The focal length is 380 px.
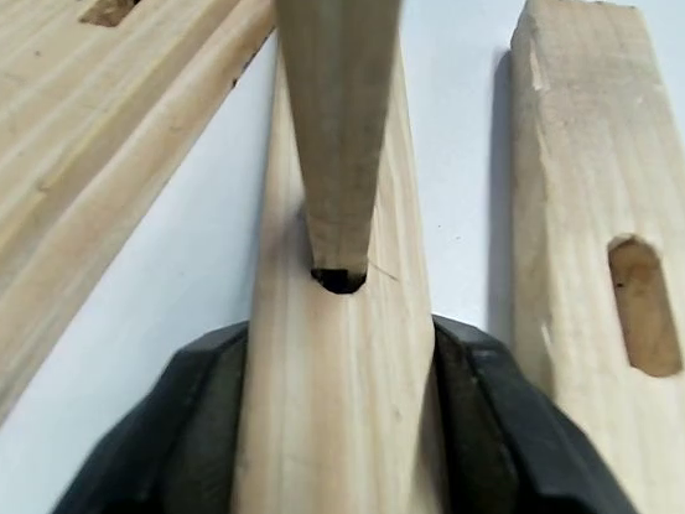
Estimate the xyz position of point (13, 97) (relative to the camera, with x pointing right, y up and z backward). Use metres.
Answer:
(-0.105, 0.051, -0.126)

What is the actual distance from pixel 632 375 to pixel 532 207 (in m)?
0.052

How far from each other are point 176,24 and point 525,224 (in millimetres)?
142

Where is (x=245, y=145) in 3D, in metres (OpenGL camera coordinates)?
(-0.036, 0.041, -0.146)

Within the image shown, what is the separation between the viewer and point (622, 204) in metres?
0.104

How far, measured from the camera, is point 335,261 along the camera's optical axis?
7.9 cm

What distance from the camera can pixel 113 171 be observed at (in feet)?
0.401

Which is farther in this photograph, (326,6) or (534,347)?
(534,347)

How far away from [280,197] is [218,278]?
0.116 feet

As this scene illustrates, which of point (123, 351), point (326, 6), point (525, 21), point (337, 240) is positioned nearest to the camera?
point (326, 6)

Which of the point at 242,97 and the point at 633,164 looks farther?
the point at 242,97

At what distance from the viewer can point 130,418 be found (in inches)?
2.40

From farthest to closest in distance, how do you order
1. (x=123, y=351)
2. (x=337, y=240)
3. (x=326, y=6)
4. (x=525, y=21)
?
(x=525, y=21) → (x=123, y=351) → (x=337, y=240) → (x=326, y=6)

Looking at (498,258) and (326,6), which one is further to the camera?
(498,258)

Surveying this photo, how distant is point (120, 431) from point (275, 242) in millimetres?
49

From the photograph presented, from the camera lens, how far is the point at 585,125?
0.120 metres

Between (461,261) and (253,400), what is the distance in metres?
0.078

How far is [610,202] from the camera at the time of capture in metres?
0.104

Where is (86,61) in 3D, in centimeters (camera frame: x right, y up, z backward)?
(-8.7, 6.6, -13.5)

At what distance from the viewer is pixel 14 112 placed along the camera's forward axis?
122mm

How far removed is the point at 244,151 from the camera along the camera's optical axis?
0.144m

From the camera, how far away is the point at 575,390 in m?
0.079

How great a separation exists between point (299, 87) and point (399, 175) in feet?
0.214
